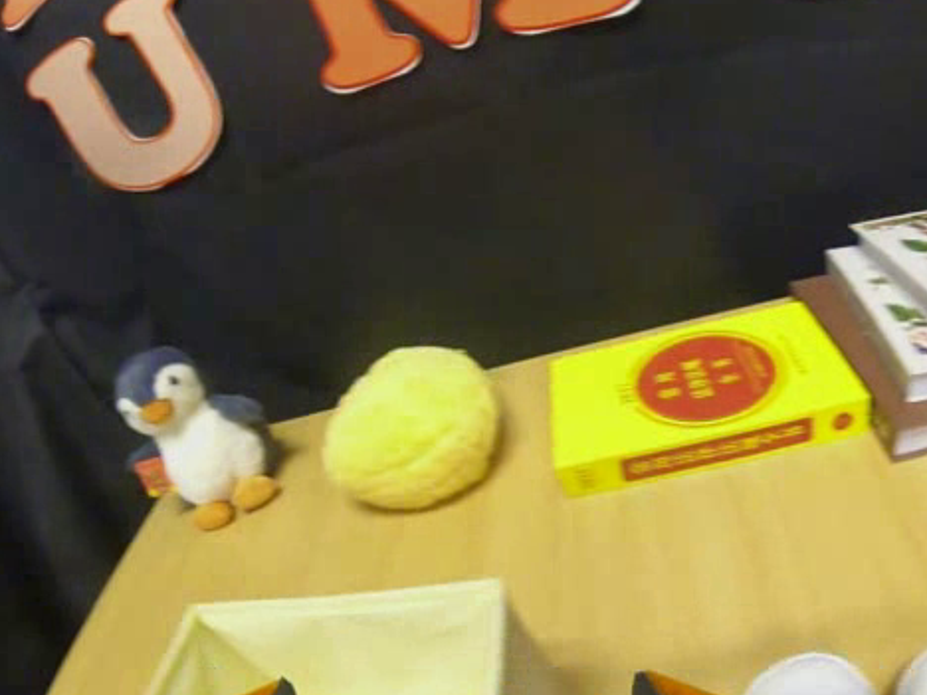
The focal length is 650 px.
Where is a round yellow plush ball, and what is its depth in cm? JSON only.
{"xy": [412, 422], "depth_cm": 54.3}
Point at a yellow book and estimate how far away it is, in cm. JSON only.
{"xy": [714, 393], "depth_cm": 52.2}
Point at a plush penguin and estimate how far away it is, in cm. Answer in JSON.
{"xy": [210, 432], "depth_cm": 68.6}
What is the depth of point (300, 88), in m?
0.678
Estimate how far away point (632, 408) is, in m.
0.545
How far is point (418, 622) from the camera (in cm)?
29.0
